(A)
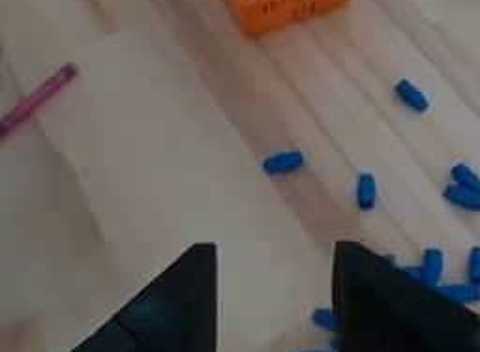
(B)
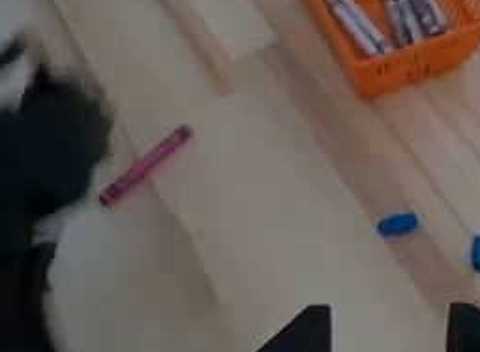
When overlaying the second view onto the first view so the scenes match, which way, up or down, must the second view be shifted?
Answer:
Up
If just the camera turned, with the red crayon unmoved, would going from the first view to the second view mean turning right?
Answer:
No
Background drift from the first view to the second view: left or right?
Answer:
Right
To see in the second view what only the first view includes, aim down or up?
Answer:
Down
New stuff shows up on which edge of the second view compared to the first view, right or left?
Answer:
Left
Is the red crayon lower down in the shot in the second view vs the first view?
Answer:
Yes
